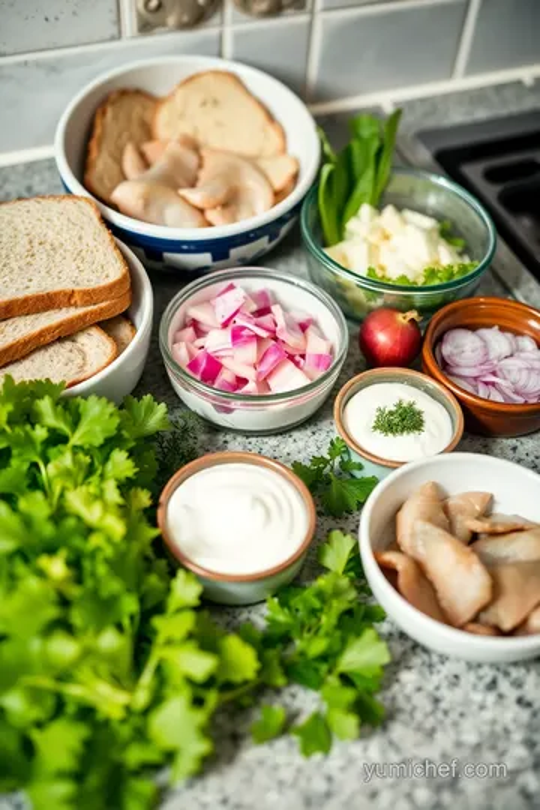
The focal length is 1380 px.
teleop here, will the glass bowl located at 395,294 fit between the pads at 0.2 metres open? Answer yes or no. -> yes
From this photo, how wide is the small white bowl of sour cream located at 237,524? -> 0.101 metres
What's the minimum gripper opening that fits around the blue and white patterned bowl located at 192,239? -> 0.196 metres
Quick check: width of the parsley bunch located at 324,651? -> 0.093 metres
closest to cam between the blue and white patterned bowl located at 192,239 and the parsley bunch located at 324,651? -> the parsley bunch
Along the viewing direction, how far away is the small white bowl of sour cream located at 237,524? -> 0.890 metres
